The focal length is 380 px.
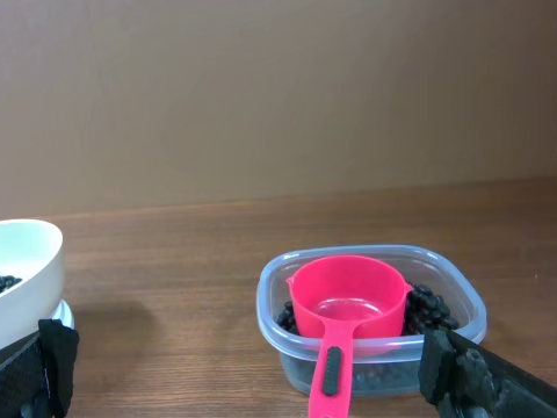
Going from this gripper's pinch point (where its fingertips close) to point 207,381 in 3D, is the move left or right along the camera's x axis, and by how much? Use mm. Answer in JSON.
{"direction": "left", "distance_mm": 52}

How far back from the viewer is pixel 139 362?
328 millimetres

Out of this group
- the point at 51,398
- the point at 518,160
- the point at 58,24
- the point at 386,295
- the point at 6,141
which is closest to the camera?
the point at 51,398

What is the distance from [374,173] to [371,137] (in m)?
0.062

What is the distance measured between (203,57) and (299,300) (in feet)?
1.290

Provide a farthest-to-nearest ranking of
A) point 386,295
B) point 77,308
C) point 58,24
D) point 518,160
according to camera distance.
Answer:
point 518,160 > point 58,24 > point 77,308 > point 386,295

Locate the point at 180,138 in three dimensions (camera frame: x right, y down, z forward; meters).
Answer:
(-0.156, -0.111, 0.587)

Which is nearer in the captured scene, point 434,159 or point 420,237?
point 420,237

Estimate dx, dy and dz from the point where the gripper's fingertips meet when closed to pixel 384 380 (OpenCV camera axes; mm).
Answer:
(81, 84, 173)

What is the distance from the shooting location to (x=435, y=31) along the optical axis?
0.546m

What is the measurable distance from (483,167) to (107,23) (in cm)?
62.3

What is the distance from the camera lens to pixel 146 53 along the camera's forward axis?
52.7cm

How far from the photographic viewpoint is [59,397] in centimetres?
8.7

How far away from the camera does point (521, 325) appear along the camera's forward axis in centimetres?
35.4

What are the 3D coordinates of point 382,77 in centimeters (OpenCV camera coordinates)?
(15.3, -19.5, 56.9)

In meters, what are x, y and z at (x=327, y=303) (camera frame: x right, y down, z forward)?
(0.042, 0.082, 0.333)

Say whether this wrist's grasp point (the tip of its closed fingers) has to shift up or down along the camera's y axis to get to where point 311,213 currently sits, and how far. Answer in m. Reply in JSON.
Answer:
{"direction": "up", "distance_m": 0.028}

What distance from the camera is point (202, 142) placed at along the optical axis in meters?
0.592

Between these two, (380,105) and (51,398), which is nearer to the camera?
(51,398)

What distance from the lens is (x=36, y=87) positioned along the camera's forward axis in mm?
535

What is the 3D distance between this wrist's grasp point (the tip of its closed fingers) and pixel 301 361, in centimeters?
18.5

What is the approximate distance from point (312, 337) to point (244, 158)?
38.9 centimetres

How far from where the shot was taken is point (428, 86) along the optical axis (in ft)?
1.901

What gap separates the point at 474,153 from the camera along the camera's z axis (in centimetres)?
63.3

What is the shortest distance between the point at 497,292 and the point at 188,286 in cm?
32.7

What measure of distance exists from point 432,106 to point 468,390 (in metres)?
0.578
